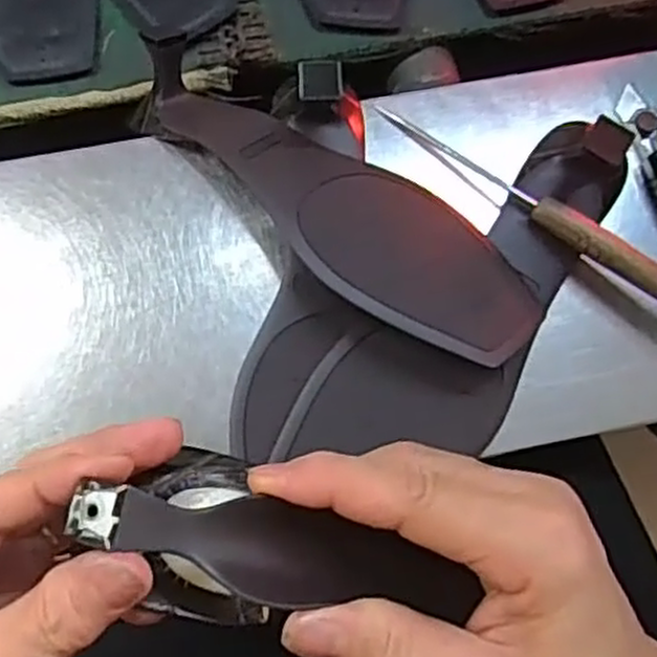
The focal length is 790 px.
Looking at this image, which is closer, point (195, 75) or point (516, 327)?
point (516, 327)

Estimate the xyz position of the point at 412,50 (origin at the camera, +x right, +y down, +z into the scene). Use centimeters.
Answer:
(5.0, -16.5, 46.3)

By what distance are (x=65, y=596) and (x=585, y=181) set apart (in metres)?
0.323

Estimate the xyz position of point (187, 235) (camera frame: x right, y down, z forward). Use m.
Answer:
(-0.073, -0.048, 0.405)

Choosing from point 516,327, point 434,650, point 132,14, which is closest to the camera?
point 434,650

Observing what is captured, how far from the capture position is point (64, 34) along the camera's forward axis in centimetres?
44.2

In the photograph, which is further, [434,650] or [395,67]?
[395,67]

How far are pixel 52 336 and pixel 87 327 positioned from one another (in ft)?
0.057

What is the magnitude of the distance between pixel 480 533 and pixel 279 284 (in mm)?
199

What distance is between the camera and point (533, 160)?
42.4cm

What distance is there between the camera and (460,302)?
39.0 centimetres

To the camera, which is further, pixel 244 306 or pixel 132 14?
pixel 132 14

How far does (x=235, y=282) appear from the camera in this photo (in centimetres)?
40.1

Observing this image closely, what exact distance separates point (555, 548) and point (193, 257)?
240 mm

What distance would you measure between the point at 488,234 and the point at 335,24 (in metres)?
0.158

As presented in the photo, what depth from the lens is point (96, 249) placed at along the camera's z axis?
39.9 centimetres

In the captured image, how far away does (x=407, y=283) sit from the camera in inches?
15.19

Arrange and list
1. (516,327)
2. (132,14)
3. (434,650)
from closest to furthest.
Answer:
(434,650) → (516,327) → (132,14)

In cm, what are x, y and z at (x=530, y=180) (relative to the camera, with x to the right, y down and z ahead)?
(10.7, -7.9, 42.0)

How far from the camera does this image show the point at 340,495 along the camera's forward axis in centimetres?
23.5

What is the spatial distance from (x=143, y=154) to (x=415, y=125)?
0.148 m

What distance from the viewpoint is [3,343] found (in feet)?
1.266

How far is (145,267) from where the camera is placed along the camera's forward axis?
399 millimetres
